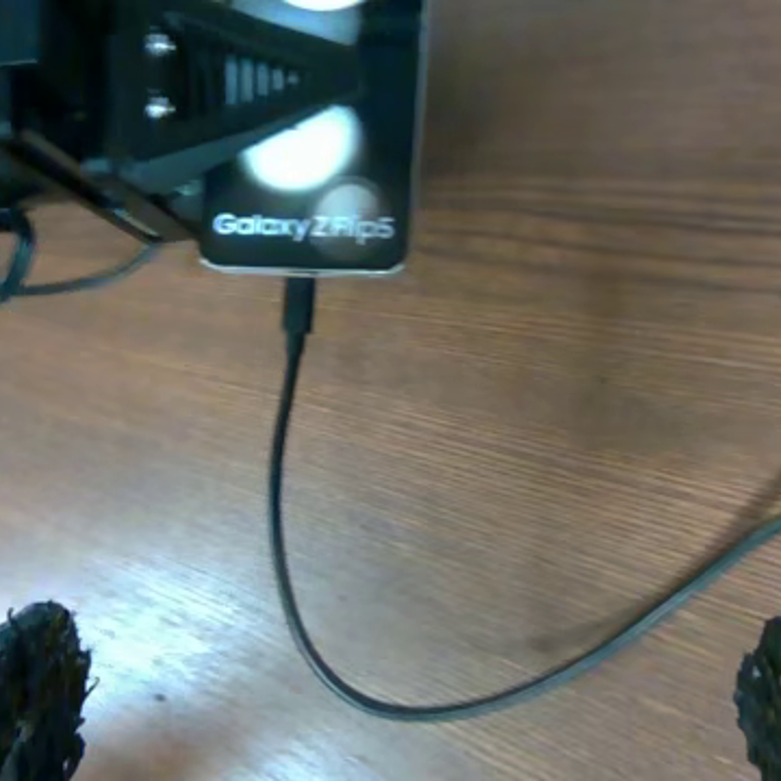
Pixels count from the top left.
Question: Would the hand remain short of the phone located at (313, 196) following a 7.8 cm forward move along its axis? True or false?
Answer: true

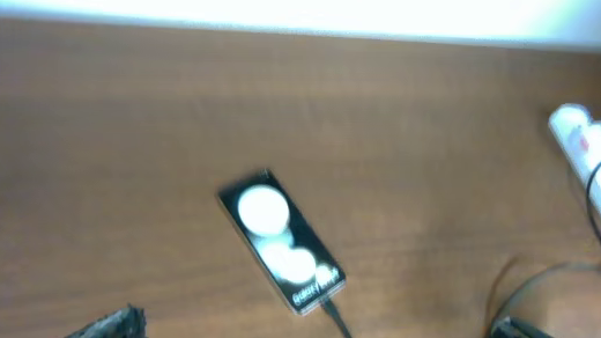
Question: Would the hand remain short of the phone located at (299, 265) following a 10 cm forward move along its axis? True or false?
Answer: true

